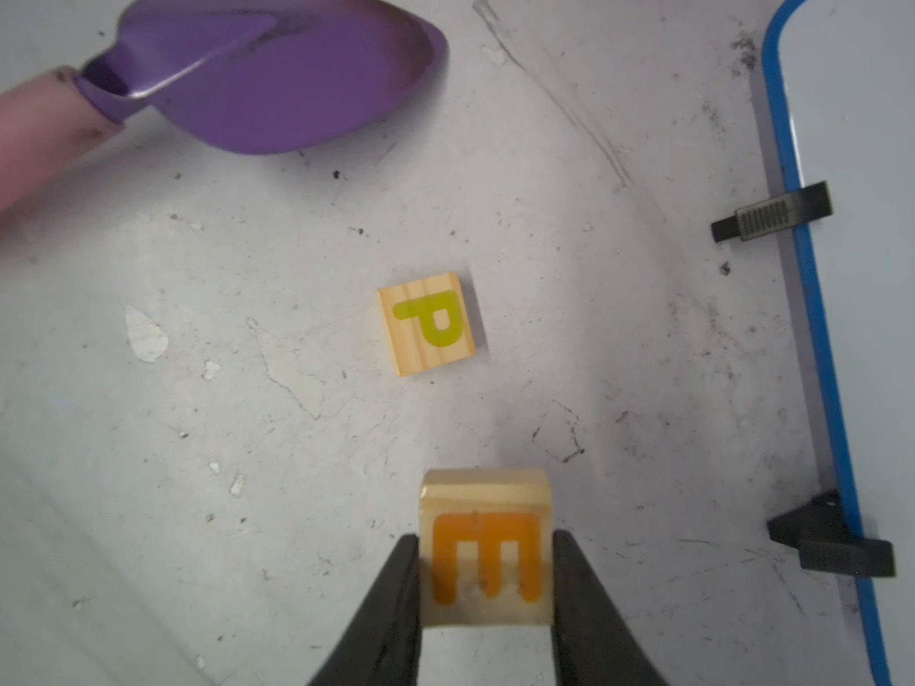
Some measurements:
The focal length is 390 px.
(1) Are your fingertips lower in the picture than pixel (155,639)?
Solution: no
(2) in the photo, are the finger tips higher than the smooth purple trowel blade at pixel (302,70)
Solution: no
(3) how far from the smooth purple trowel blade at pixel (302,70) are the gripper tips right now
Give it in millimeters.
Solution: 137 mm
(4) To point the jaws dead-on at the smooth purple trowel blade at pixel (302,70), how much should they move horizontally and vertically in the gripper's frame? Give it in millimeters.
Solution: 54 mm to the left / 103 mm up
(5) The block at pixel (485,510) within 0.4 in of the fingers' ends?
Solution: no
